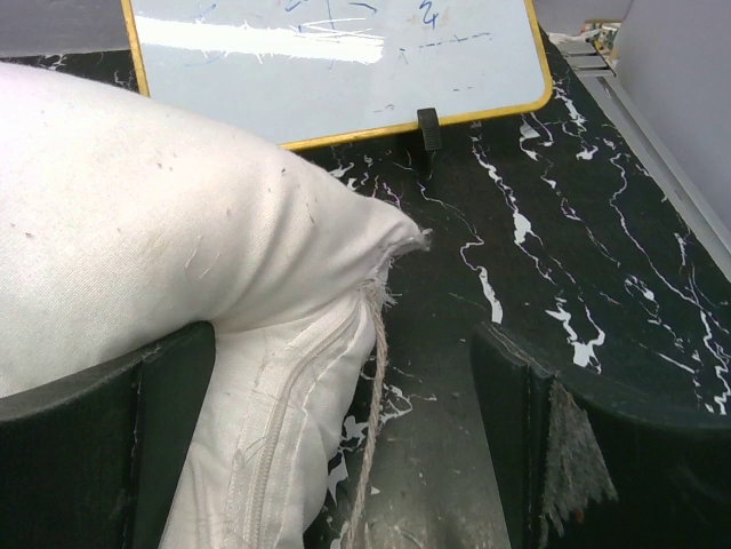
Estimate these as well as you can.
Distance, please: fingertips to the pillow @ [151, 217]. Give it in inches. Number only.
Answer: 2.6
